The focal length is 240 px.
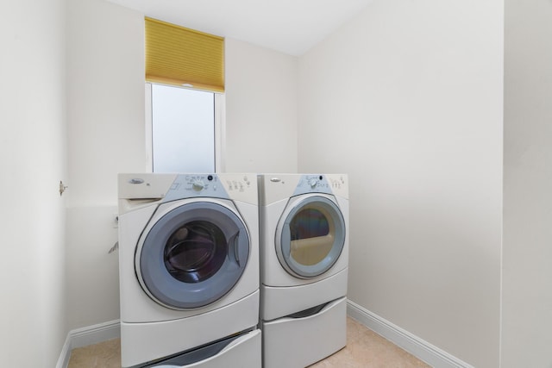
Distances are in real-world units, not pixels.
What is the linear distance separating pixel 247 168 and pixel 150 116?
961 mm

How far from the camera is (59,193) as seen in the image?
54.4 inches

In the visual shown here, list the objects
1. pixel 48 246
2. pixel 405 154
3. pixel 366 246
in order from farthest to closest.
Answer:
1. pixel 366 246
2. pixel 405 154
3. pixel 48 246

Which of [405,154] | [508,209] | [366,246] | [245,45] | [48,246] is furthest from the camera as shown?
[245,45]

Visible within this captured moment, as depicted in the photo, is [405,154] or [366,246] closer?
[405,154]

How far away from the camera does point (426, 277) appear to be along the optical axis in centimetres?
147

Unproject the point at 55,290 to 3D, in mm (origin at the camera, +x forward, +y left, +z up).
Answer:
(1303, 1214, -589)

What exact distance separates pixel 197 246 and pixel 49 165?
88cm

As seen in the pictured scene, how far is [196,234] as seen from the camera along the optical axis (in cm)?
118

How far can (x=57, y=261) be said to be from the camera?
136 cm

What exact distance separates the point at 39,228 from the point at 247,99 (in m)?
1.86

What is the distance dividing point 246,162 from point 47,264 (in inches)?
62.3

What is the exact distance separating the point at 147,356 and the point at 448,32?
225 centimetres

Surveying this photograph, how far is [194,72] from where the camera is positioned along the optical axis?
6.98ft

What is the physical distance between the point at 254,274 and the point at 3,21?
137 centimetres

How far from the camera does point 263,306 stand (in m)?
1.32

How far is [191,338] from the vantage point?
43.9 inches

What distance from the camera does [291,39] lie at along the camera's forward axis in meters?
2.29

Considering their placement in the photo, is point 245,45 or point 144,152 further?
point 245,45

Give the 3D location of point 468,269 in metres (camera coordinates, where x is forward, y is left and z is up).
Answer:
(1.28, -1.04, -0.46)

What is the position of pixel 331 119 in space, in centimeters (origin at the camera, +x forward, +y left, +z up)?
(219, -51, 60)

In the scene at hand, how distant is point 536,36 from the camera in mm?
392
